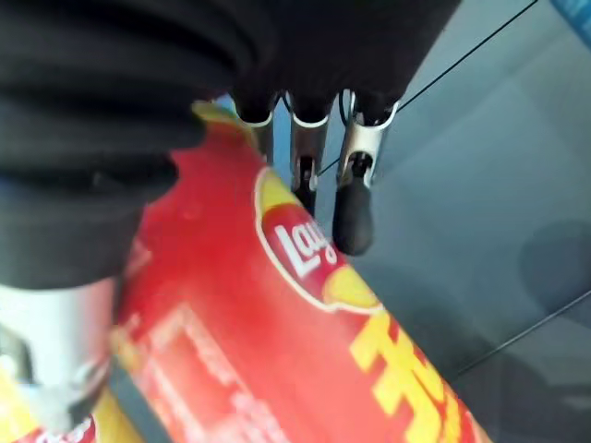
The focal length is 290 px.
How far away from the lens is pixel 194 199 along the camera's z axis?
0.08m

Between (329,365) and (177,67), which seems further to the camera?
(329,365)

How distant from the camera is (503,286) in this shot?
0.21 metres

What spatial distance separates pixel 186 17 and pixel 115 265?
47 millimetres

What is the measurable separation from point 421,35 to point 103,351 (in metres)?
0.10

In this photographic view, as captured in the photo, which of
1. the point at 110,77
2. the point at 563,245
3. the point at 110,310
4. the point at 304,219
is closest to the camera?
the point at 110,77

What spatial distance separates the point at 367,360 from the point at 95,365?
0.220 ft

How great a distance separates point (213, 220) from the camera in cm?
7.5

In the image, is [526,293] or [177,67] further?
[526,293]

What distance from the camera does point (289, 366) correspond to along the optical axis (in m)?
0.07

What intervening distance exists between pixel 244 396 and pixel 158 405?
0.03 m

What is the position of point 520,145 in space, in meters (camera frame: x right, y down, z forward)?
(0.171, -0.065, 0.209)

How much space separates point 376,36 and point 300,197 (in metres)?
0.10

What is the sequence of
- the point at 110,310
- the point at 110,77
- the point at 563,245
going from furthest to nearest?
1. the point at 563,245
2. the point at 110,310
3. the point at 110,77

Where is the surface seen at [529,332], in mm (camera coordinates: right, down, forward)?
(180, 70, 211)

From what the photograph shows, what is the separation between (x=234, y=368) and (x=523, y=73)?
27.4 cm

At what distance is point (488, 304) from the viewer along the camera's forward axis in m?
0.22

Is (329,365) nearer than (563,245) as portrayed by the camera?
Yes

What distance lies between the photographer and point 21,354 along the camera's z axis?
55 millimetres

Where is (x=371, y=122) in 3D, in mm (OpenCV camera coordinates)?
(35, -44, 114)

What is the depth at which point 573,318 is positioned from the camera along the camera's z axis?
20.2cm

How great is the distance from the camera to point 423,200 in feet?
0.74

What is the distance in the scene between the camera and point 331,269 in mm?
91
